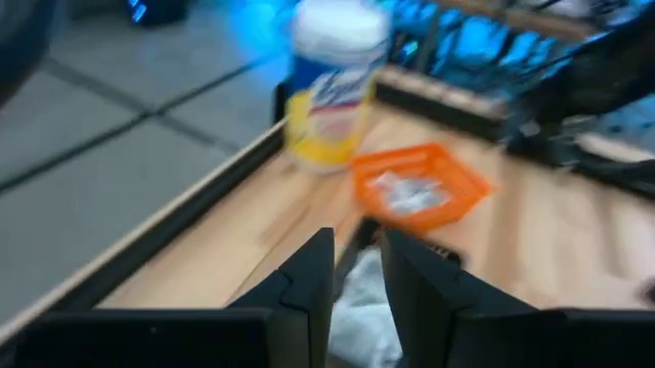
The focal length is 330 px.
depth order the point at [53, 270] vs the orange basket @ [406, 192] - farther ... The point at [53, 270]
